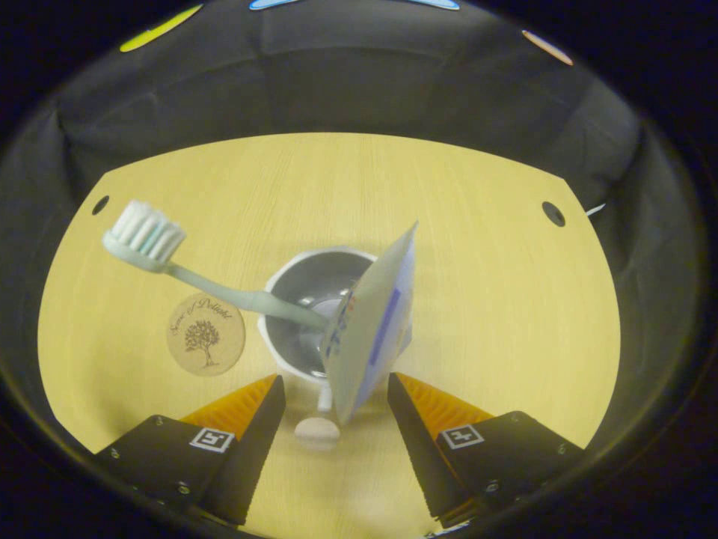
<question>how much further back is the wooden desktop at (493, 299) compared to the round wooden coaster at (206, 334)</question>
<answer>42mm</answer>
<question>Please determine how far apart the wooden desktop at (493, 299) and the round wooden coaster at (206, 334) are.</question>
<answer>294mm</answer>
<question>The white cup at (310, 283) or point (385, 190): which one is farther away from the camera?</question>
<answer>point (385, 190)</answer>
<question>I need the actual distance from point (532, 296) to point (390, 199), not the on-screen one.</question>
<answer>219mm</answer>
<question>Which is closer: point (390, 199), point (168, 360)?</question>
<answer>point (168, 360)</answer>
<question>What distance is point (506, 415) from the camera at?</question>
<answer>69mm</answer>
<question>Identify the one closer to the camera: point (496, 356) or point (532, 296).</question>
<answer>point (496, 356)</answer>
